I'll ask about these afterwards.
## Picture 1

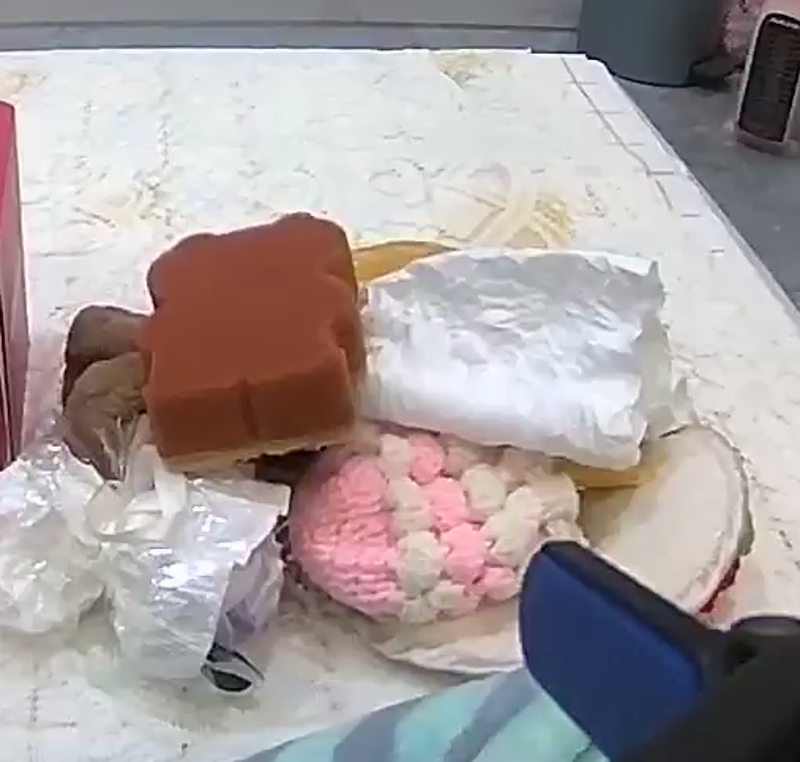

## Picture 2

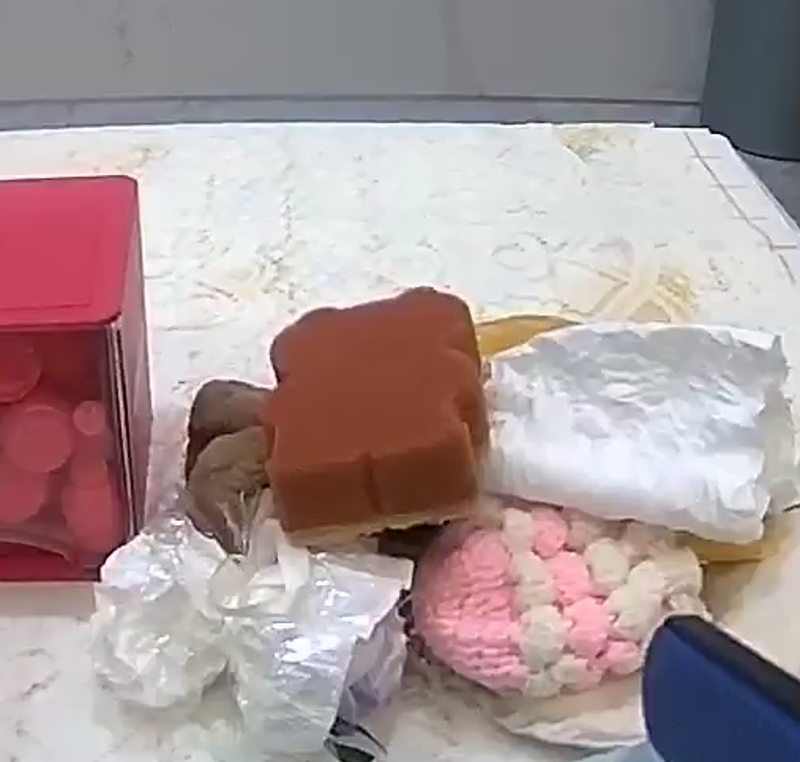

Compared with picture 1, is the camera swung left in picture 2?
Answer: yes
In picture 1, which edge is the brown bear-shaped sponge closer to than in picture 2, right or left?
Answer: left
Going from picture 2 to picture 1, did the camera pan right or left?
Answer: right
